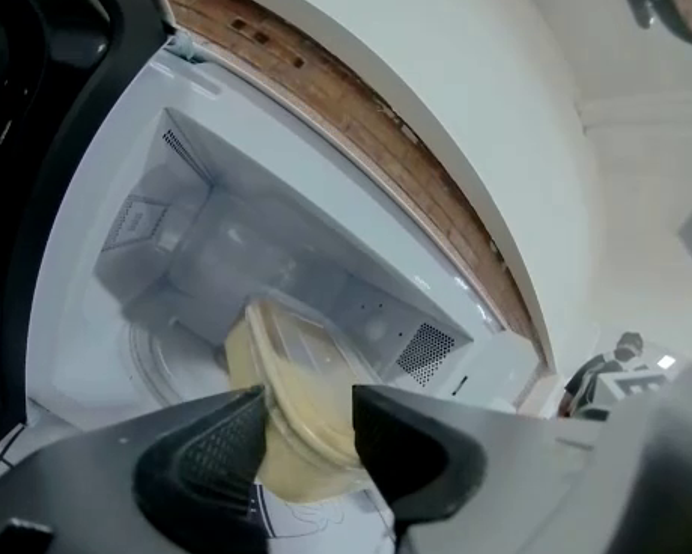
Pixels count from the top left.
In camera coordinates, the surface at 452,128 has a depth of 54 cm.
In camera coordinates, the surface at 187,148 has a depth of 11 cm.
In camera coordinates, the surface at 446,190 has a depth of 75 cm.
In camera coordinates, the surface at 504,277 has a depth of 106 cm.
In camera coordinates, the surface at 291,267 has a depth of 38 cm.
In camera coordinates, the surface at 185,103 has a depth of 7 cm.
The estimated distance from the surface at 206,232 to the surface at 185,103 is 28 cm.
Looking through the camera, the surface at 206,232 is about 31 cm away.
